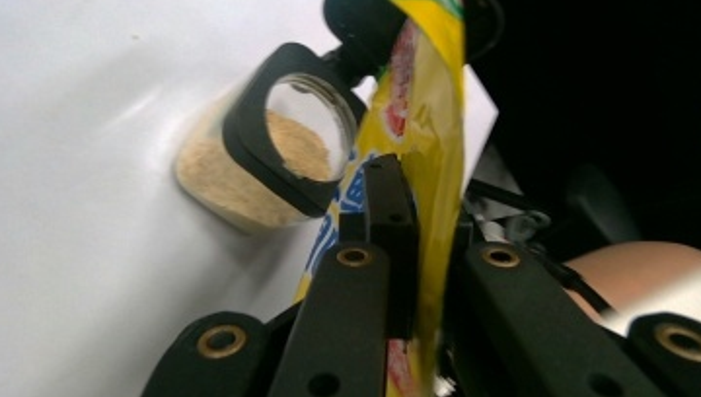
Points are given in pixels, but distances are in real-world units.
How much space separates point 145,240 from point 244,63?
135 mm

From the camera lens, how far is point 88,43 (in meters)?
0.225

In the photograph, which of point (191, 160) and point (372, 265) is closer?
point (372, 265)

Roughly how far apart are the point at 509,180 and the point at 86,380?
1.572m

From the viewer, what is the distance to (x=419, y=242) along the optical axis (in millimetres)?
86

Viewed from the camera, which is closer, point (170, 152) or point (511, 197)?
point (170, 152)

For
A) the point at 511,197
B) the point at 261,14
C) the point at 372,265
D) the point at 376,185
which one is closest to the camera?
the point at 372,265

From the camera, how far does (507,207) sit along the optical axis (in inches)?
65.28

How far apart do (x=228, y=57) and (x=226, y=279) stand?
14.5 cm

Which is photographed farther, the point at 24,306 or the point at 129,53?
the point at 129,53

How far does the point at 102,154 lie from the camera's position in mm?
219

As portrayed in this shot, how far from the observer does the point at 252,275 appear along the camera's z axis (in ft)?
0.861

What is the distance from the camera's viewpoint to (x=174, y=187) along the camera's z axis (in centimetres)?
24.1

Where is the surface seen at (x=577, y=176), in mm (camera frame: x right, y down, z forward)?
(245, -24, 448)

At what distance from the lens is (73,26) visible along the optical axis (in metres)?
0.222

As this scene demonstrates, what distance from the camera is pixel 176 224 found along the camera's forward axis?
0.779ft

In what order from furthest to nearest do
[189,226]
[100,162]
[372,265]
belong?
[189,226]
[100,162]
[372,265]

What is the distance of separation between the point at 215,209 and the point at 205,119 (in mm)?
52

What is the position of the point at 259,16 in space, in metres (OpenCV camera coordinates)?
(-0.066, -0.133, 0.304)

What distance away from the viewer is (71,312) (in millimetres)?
198

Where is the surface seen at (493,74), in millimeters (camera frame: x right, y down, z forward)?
(450, -389, 1305)

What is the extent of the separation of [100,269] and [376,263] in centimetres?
18.7

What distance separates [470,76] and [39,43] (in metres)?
0.407
